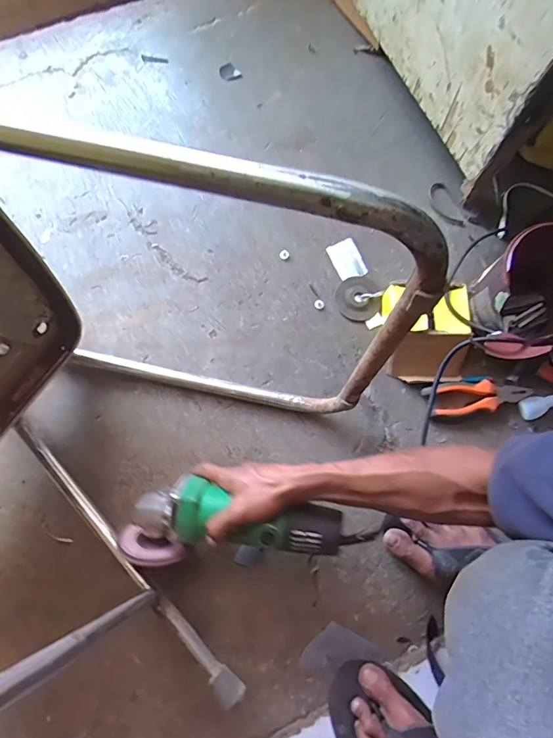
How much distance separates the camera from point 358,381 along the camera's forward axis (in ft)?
1.538

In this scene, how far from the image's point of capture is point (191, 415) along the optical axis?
626 millimetres

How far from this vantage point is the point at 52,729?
53.0 centimetres

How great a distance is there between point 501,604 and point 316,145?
733 mm

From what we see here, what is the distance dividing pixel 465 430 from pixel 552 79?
1.506ft

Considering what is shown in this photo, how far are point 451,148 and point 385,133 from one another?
112 mm

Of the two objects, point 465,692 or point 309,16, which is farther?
point 309,16

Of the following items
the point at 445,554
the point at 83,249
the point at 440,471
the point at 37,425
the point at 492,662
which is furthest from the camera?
the point at 83,249

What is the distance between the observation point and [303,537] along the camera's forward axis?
0.482 metres

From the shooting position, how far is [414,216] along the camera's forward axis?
0.240 m

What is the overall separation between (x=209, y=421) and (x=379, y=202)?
1.490 feet

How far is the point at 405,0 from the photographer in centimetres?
62.1

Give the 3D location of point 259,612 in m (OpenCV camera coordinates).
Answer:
(-0.023, 0.328, 0.570)

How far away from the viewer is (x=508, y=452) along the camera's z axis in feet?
1.273

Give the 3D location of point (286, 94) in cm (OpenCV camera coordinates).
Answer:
(1.8, -49.0, 75.7)

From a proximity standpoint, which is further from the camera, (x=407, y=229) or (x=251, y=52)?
(x=251, y=52)

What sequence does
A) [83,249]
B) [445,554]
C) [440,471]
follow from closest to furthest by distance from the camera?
[440,471] → [445,554] → [83,249]

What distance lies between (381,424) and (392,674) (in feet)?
1.058

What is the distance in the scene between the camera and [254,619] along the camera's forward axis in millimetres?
568

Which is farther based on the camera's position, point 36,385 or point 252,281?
point 252,281

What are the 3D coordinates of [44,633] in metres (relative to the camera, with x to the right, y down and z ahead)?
(-0.301, 0.341, 0.548)

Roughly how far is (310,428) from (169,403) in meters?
0.211

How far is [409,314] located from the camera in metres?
0.315
